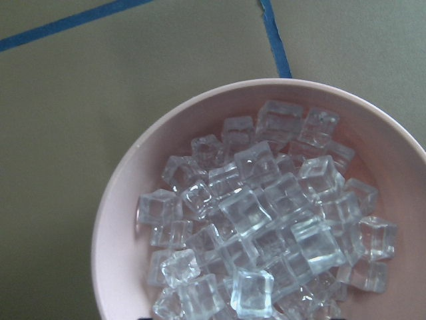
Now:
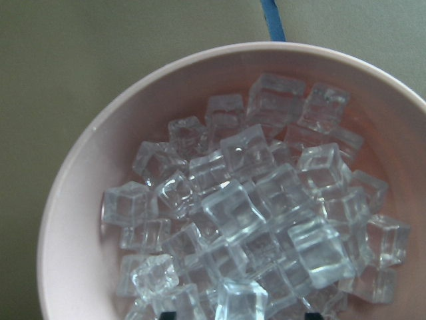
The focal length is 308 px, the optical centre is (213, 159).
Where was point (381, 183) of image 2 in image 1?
[372, 189]
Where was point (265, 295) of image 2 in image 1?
[272, 279]
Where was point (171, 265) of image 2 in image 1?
[194, 258]
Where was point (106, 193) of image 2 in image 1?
[141, 197]
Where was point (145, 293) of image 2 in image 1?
[172, 281]
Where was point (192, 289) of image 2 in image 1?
[211, 278]
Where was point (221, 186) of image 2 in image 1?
[235, 192]
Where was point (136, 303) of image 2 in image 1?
[163, 292]
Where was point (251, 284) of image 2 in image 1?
[261, 271]
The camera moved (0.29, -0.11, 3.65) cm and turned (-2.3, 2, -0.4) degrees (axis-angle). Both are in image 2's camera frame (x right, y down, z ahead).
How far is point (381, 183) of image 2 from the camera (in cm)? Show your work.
In image 1: (372, 189)
Lens distortion: small
With the camera's turn undone = (372, 189) rotated by (2.3, -2, 0.4) degrees = (358, 177)
Disparity in x = 358 - 381 = -23 px
Pixels from centre = 358 - 213 = 145 px
Depth = (focal length * move right - pixels from centre * move ahead) / disparity = (308 * 0.29 - 145 * 3.65) / (-23) = (89.32 - 529.25) / (-23) = -439.93 / (-23) = 19.1 cm
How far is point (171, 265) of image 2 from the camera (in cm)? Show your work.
In image 1: (194, 258)
Lens distortion: small
With the camera's turn undone = (194, 258) rotated by (2.3, -2, 0.4) degrees = (183, 245)
Disparity in y = 245 - 265 = -20 px
Pixels from centre = 245 - 159 = 86 px
Depth = (focal length * move down - pixels from centre * move ahead) / disparity = (308 * (-0.11) - 86 * 3.65) / (-20) = (-33.88 - 313.9) / (-20) = -347.78 / (-20) = 17.4 cm
